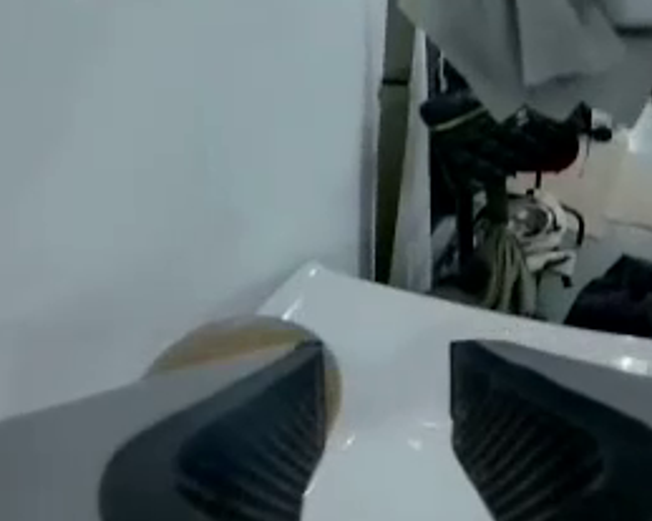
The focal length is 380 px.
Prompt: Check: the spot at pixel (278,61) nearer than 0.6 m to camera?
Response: Yes.

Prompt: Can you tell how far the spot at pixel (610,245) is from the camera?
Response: About 1.413 m.

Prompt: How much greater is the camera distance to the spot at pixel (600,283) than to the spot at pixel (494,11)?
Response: About 0.710 m.

